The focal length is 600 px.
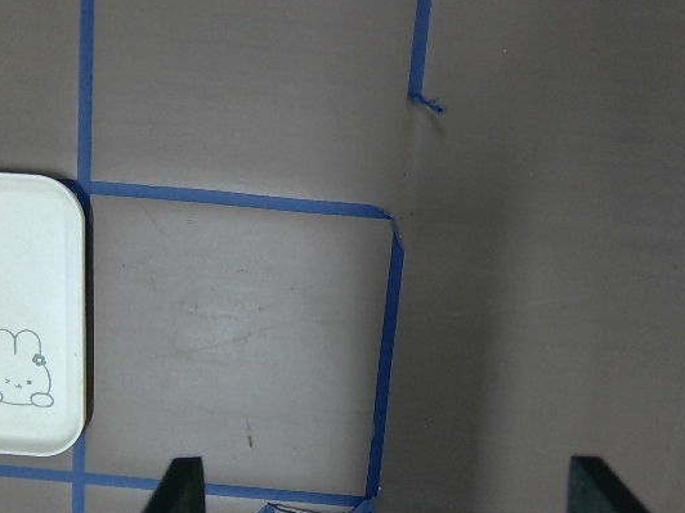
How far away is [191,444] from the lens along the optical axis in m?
0.48

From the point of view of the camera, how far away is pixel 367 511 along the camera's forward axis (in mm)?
491

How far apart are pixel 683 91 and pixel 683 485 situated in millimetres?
313

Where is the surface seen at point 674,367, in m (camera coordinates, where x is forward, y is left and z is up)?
(0.467, -0.260, -0.087)

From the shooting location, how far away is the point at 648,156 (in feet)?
1.44

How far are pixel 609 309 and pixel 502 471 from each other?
6.13 inches

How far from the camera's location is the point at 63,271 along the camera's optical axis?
45.7 centimetres

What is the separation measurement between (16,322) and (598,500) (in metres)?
0.46

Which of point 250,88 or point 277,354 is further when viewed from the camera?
point 277,354

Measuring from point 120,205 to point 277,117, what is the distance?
135mm

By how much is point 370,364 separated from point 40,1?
36.0 cm

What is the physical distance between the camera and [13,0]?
42.5 cm

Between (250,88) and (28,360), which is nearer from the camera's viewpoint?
(250,88)

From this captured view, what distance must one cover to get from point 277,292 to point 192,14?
21.1 centimetres

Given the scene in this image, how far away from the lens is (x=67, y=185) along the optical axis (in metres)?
0.45

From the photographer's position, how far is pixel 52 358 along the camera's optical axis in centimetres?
46.9

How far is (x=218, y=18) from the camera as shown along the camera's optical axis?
16.75 inches

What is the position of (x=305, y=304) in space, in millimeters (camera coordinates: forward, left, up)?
(461, 28, -37)

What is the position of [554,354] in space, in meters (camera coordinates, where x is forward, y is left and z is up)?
(0.466, -0.165, -0.076)

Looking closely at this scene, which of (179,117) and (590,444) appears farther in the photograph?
(590,444)

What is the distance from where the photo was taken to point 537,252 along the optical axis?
452mm
